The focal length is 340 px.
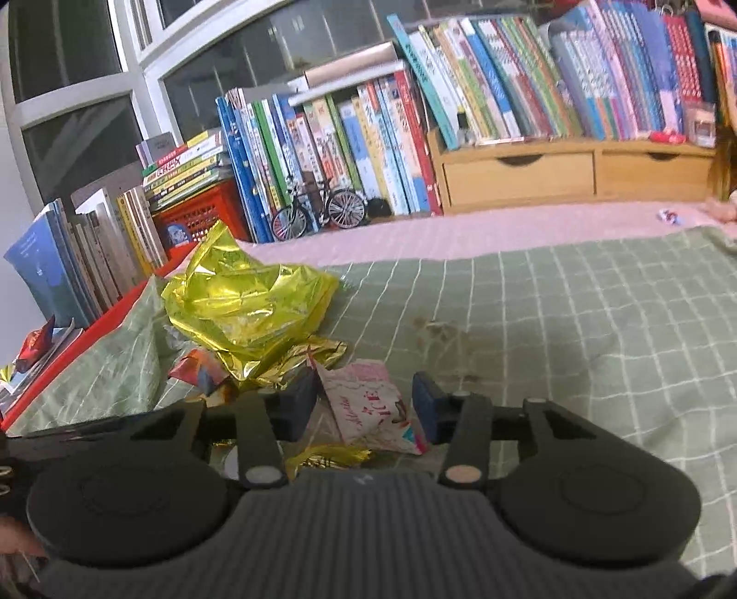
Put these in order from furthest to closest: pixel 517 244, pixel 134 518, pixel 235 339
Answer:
pixel 517 244, pixel 235 339, pixel 134 518

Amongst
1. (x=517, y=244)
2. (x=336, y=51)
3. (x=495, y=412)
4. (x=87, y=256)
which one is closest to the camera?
(x=495, y=412)

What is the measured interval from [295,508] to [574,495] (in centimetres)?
4.8

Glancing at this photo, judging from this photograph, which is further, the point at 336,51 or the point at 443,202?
the point at 336,51

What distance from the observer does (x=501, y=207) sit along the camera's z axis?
47.5 cm

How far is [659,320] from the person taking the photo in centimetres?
19.5

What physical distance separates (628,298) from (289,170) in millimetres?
543

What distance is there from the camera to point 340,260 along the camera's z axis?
0.46 meters

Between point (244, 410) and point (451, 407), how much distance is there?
58mm

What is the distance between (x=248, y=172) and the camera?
569 mm

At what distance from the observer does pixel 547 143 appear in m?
0.41

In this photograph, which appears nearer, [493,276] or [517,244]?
[493,276]

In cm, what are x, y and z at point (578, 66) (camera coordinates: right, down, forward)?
(30.6, -32.5, 33.7)

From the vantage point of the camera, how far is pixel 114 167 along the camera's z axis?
0.69 metres

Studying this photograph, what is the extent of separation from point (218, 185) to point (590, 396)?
2.032 feet

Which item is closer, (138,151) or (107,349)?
(107,349)

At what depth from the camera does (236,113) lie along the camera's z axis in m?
0.51

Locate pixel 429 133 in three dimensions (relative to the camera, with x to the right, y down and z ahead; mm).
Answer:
(95, -235, 460)

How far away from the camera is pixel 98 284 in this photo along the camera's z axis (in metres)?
0.49

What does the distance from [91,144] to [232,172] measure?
1.620 ft

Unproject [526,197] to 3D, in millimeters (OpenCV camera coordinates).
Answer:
(240, -142, 455)

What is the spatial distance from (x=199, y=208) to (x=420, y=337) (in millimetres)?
542

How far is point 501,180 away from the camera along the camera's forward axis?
45.9 centimetres
